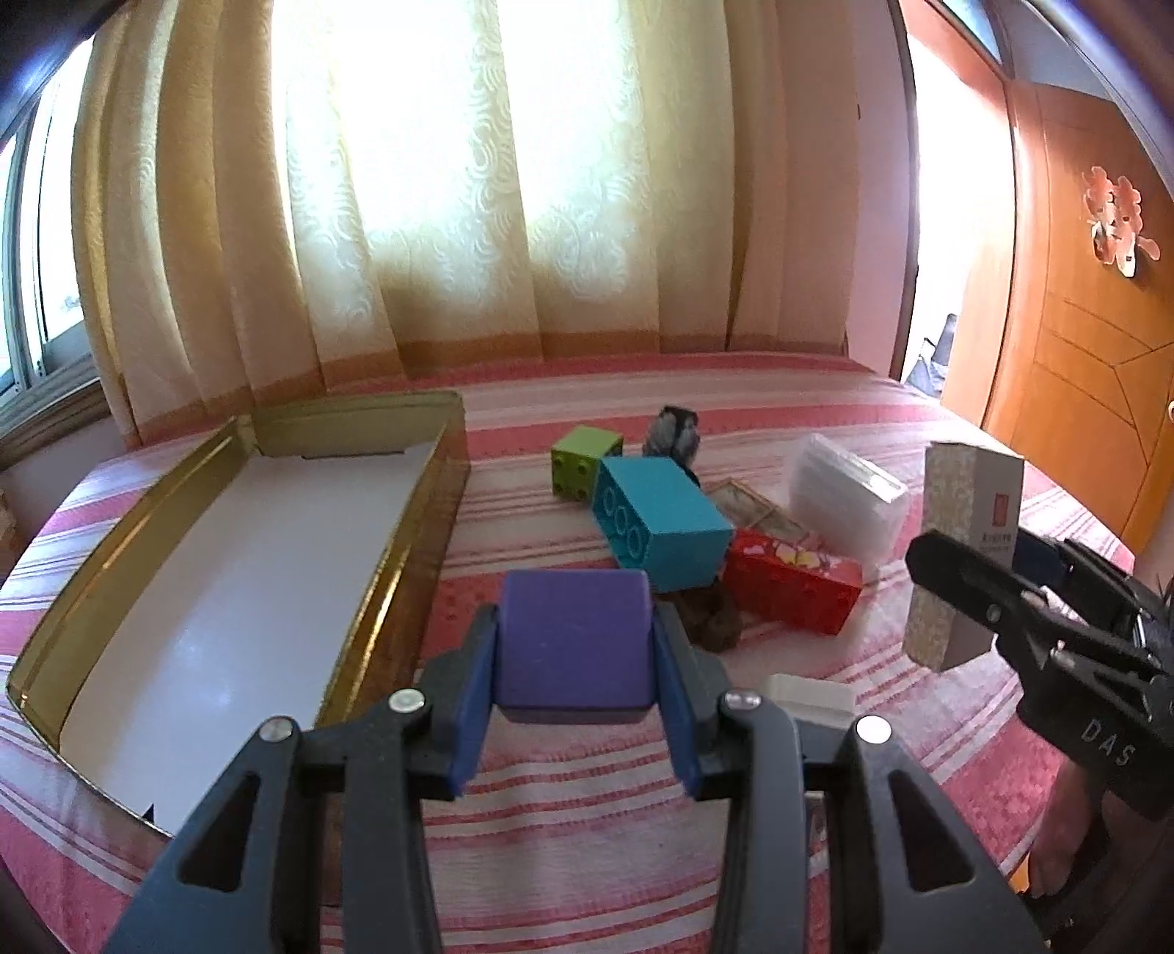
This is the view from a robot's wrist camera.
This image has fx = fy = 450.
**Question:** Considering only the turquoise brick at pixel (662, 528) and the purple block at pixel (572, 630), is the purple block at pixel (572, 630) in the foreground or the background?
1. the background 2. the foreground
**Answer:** 2. the foreground

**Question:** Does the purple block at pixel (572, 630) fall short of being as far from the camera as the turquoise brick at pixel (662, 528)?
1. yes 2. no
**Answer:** 1. yes

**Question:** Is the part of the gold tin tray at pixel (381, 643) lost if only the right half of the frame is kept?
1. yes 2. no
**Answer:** 1. yes

